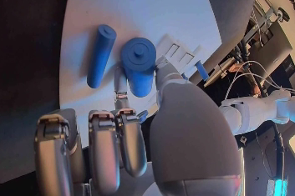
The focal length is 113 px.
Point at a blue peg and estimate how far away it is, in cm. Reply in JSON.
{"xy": [101, 55], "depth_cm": 7.8}
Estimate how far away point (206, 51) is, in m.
0.26
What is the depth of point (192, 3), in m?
0.11
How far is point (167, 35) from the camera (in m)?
0.13
